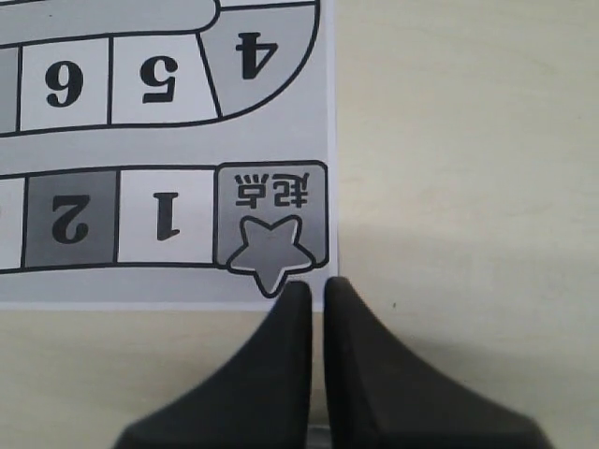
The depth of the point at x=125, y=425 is 8.2 inches.
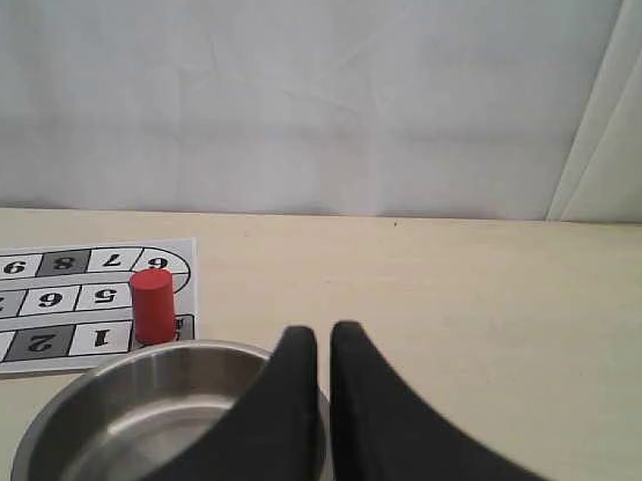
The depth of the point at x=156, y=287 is 17.6 inches.
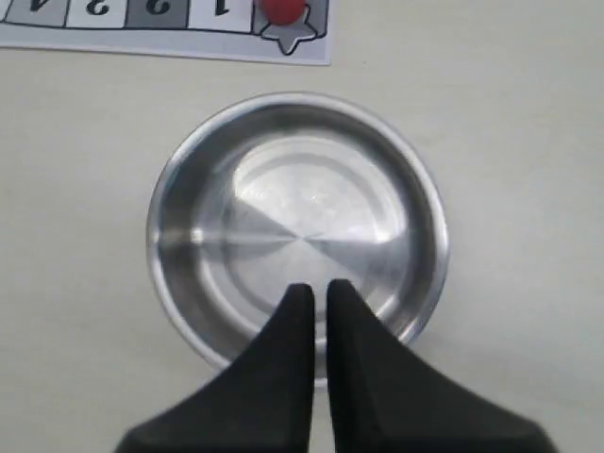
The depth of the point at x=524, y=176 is 11.8 inches.
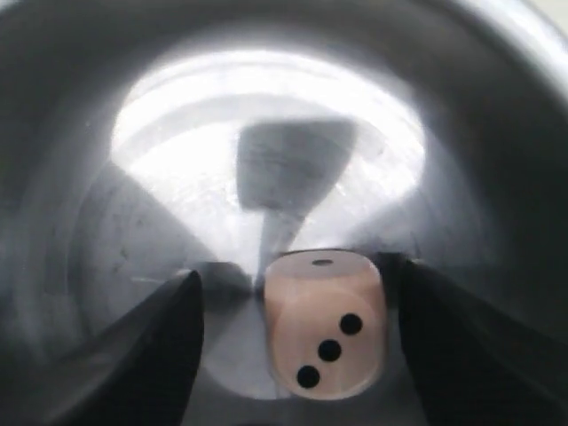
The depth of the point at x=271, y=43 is 4.6 inches.
